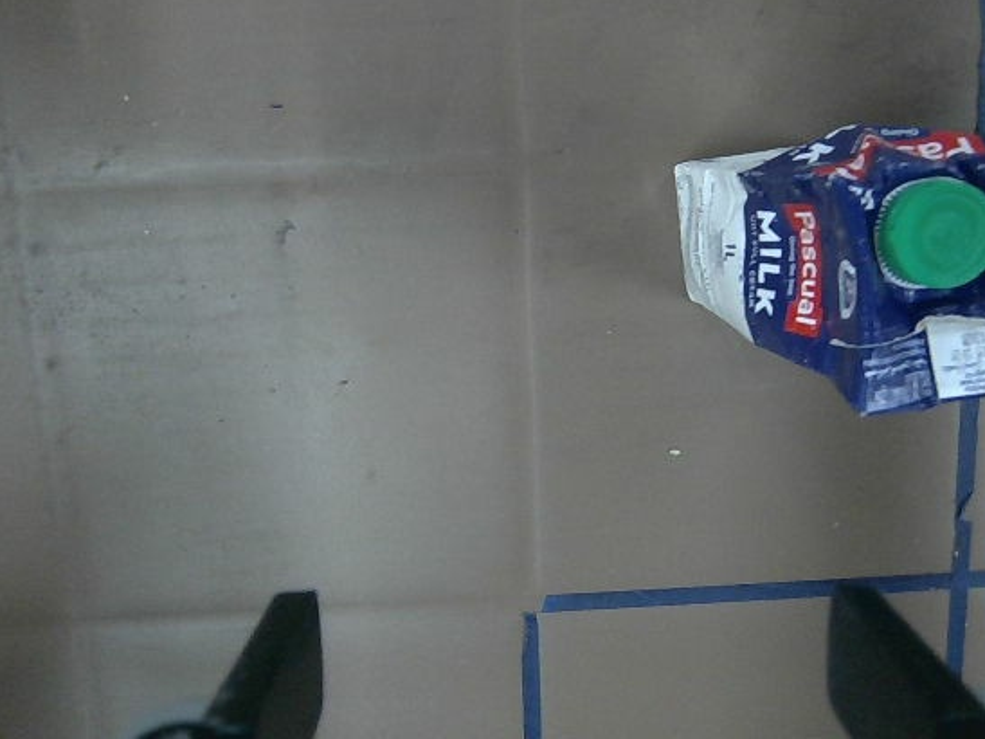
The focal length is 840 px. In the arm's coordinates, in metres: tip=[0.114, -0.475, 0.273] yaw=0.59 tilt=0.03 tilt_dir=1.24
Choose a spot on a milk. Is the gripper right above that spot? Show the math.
Milk: pixel (867, 271)
Where the gripper would land: (520, 367)
Error right in the picture ≈ 0.096 m
Error up in the picture ≈ 0.057 m
Picture right, in the arm's axes = (cos(yaw), sin(yaw)) = (cos(0.59), sin(0.59)) = (0.831, 0.556)
Picture up, in the arm's axes = (-sin(yaw), cos(yaw)) = (-0.556, 0.831)
Move = error right × picture right + error up × picture up = 0.096 × (0.831, 0.556) + 0.057 × (-0.556, 0.831) = (0.048, 0.101) m
New position = tip + move = (0.114, -0.475) + (0.048, 0.101) = (0.162, -0.374) m
Length of the move = √(0.048² + 0.101²) = 0.112 m
Lined up (within 0.02 m)? 0.112 ≥ 0.02, so no
